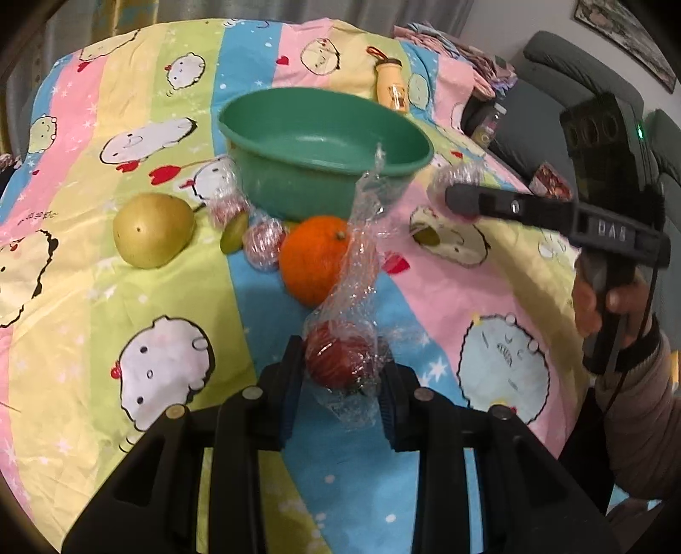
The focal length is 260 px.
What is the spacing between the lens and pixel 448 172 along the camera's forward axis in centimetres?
13.2

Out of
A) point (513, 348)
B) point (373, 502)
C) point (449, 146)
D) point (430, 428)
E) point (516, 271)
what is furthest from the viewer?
point (449, 146)

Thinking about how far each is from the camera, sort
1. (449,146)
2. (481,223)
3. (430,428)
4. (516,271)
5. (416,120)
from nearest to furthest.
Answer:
(430,428) < (516,271) < (481,223) < (449,146) < (416,120)

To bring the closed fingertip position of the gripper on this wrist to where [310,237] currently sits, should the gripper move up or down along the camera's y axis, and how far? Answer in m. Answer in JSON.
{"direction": "up", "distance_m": 0.059}

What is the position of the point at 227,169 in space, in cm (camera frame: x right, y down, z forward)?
(-12.6, -12.0, 25.0)

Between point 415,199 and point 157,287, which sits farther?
point 415,199

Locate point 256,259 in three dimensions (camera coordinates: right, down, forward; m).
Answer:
(-0.058, -0.013, 0.172)

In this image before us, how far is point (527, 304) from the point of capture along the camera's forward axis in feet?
0.719

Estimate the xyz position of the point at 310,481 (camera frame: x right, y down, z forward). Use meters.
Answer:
(-0.016, 0.104, 0.104)

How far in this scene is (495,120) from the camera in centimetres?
59.0

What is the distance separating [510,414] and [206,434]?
95mm

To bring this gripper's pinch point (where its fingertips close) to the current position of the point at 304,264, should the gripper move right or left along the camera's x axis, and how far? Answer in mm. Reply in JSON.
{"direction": "left", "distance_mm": 21}

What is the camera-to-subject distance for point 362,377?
0.101 metres

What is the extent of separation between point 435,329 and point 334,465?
115 mm

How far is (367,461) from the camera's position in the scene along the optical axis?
0.379ft

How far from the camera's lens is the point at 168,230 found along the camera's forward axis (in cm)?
14.5

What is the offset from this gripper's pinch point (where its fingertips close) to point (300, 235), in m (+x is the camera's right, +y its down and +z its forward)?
(-0.025, -0.060, 0.023)

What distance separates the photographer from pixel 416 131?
0.241 metres

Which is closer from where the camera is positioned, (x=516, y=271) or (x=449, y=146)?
(x=516, y=271)

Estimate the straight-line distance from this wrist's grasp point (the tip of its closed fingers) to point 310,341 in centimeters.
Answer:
2.5

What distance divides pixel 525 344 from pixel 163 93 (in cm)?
64.4

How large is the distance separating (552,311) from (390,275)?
0.206m

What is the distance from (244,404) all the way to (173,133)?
397 millimetres

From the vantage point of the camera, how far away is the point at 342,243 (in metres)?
0.148

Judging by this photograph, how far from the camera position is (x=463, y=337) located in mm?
178

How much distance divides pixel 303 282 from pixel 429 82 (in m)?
0.730

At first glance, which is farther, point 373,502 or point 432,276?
point 432,276
